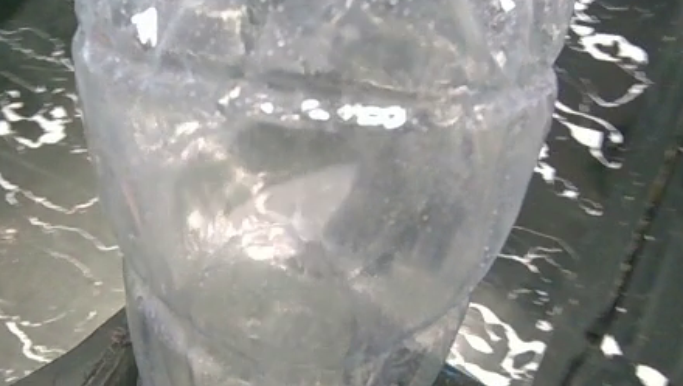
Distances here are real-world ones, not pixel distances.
Point (396, 217) and point (595, 171) sit about 405 millimetres from each other.
Point (8, 17) sits 414 millimetres from the camera.
The estimated depth of point (89, 377) from the camera is 89 millimetres.
The z-distance from the camera to point (210, 61) is 76 millimetres.
